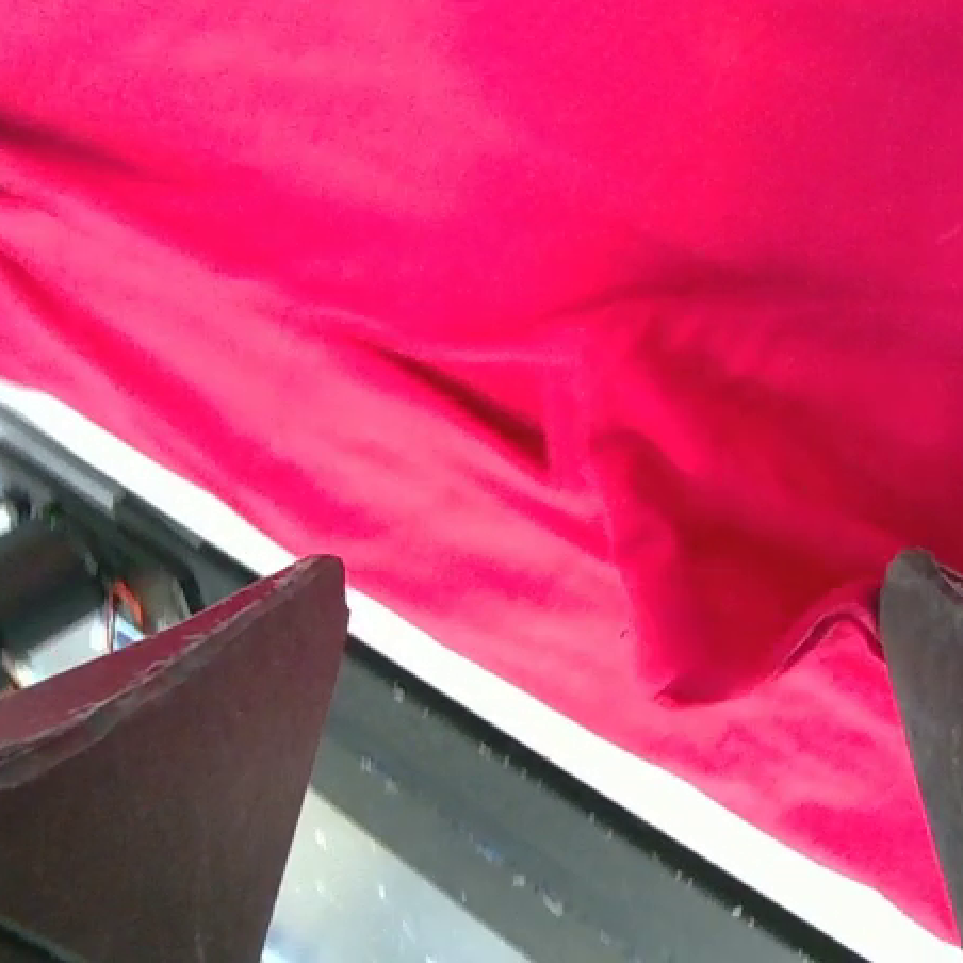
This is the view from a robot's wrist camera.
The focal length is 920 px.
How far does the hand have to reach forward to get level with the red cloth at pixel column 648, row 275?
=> Approx. 6.1 centimeters
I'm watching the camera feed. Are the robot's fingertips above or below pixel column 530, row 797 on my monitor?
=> Above
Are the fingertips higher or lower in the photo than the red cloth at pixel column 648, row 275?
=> Lower
